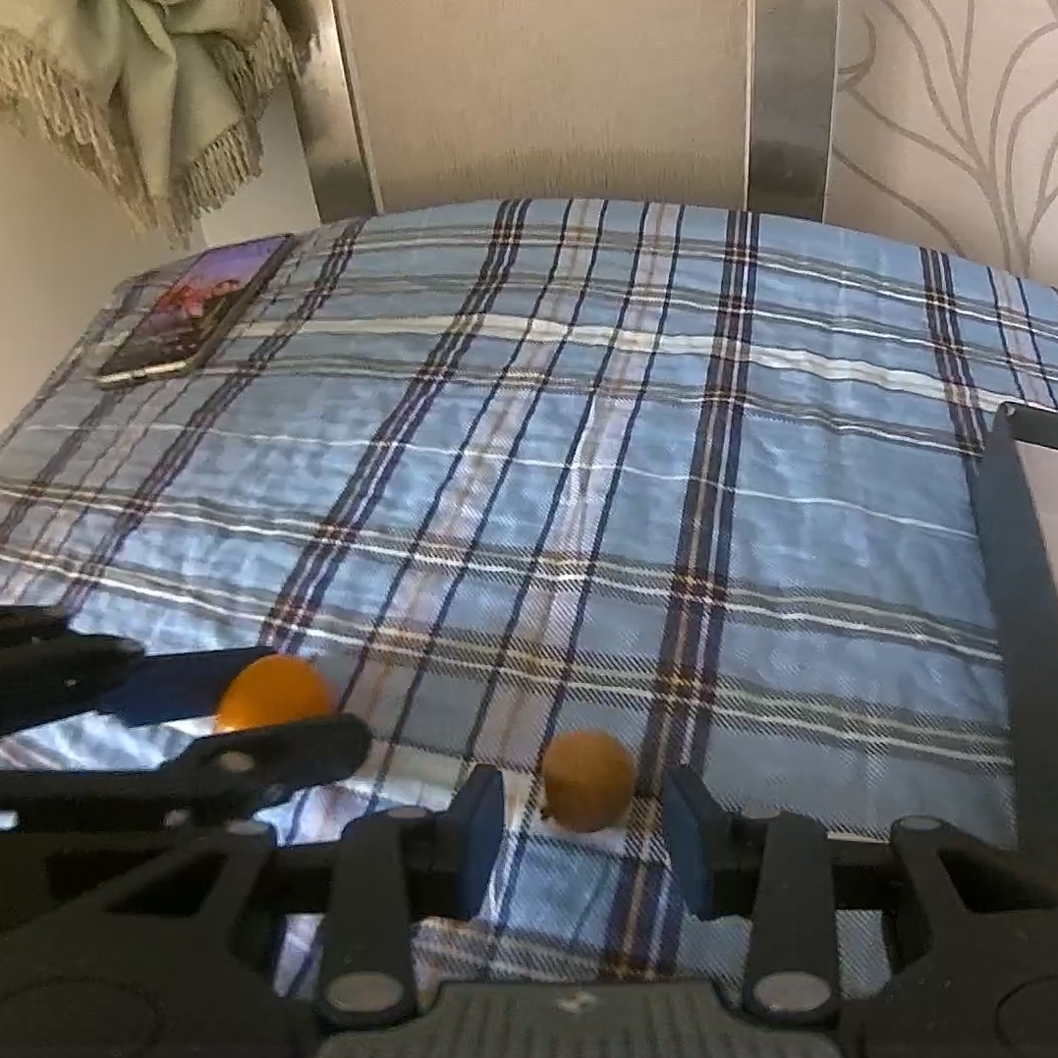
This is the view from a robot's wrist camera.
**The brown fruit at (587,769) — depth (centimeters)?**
About 16.3 centimeters from the camera.

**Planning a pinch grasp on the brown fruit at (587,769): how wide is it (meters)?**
The brown fruit at (587,769): about 0.021 meters.

